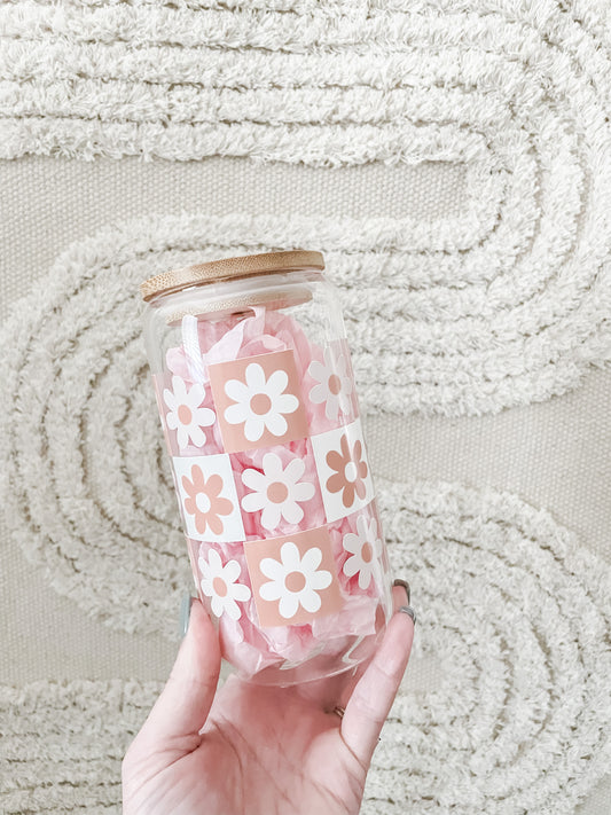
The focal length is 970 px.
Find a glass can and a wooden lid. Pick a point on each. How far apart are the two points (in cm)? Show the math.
Glass can: pixel (268, 463), depth ≈ 33.9 cm
Wooden lid: pixel (229, 269), depth ≈ 33.3 cm
Difference across the image ≈ 6.8 cm
Depth difference = 33.9 - 33.3 = 0.6 cm
Total distance = √(difference across the image² + depth difference²) = √(6.8² + 0.6²) = 6.8 cm
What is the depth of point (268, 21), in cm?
44.5
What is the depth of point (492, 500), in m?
0.477
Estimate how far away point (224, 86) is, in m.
0.450
